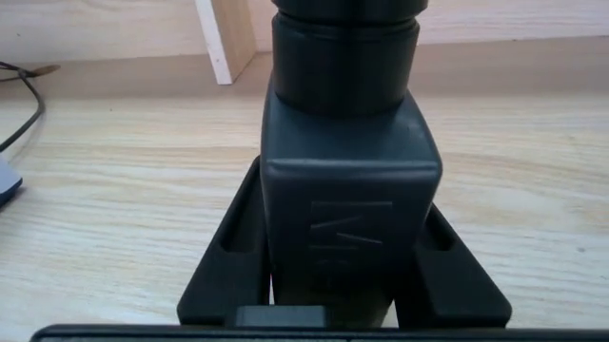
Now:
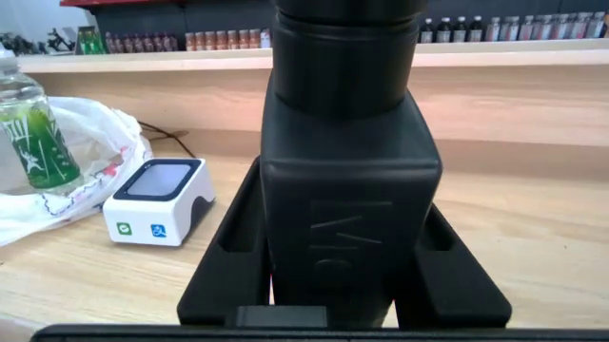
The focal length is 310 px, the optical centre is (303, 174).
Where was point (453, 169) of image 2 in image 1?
[463, 89]
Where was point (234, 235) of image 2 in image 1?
on the gripper
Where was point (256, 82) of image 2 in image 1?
out of view
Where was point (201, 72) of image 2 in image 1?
out of view
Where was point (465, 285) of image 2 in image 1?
on the gripper
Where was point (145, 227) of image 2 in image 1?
out of view
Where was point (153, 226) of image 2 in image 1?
out of view
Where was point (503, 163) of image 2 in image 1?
[549, 72]
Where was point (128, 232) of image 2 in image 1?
out of view
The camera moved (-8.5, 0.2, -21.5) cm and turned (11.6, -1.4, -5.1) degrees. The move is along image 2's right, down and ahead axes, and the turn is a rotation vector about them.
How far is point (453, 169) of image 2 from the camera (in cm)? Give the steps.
Same point in image 1: (463, 89)
Lens distortion: small
Without the rotation = (463, 89) rotated by (-11.6, 1.4, 5.1) degrees = (472, 167)
Parallax in x = 472 - 453 = 19 px
Pixels from centre = 472 - 303 = 169 px
Depth = (focal length * move right - pixels from centre * move ahead) / parallax = (310 * (-8.5) - 169 * (-21.5)) / 19 = (-2635 - (-3633.5)) / 19 = 998.5 / 19 = 52.6 cm
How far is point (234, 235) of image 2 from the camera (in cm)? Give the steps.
Same point in image 1: it moves with the camera, so can't triangulate
Depth by eye: about 8.7 cm
